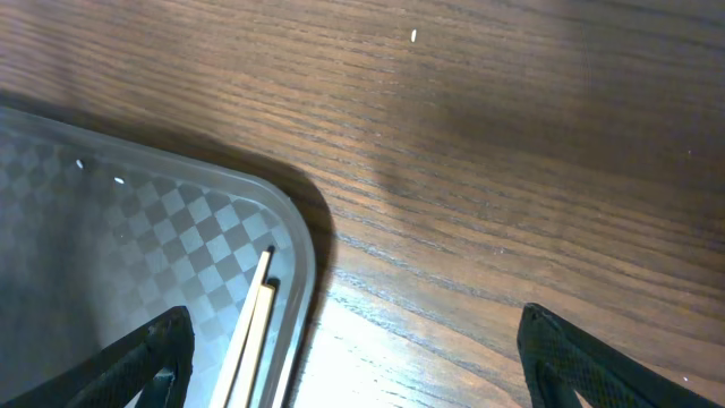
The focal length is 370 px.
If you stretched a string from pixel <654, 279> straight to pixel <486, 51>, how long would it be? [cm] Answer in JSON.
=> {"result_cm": 13.8}
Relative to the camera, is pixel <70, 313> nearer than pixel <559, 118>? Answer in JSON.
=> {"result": false}
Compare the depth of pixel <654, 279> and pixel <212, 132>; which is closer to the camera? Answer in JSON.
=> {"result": "pixel <654, 279>"}
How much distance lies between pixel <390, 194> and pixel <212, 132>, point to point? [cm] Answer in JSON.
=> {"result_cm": 11.0}
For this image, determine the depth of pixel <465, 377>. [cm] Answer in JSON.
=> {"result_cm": 18.3}
